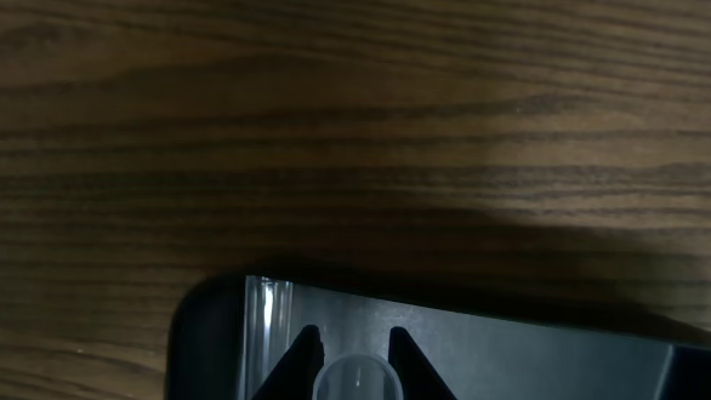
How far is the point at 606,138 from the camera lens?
143mm

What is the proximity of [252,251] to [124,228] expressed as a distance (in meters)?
0.05

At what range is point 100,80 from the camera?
0.473 feet

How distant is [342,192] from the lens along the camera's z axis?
0.15 m

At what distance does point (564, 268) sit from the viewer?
14.8cm

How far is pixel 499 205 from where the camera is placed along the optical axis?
0.15m

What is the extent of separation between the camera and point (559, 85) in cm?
14.1

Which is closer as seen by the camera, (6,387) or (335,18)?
(335,18)

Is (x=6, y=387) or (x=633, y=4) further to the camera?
(x=6, y=387)

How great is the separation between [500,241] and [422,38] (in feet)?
0.26

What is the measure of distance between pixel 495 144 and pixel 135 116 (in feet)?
0.44

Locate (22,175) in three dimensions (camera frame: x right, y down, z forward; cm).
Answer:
(-12.8, -1.0, 14.9)

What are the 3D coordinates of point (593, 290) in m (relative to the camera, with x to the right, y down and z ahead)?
(0.091, 0.035, 0.149)

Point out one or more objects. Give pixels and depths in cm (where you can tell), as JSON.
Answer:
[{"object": "black tray", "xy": [204, 348], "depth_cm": 14.8}, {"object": "clear test tube", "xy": [359, 389]}]

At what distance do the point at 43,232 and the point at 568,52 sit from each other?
0.685ft

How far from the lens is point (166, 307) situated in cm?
15.4

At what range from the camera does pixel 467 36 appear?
0.458 feet
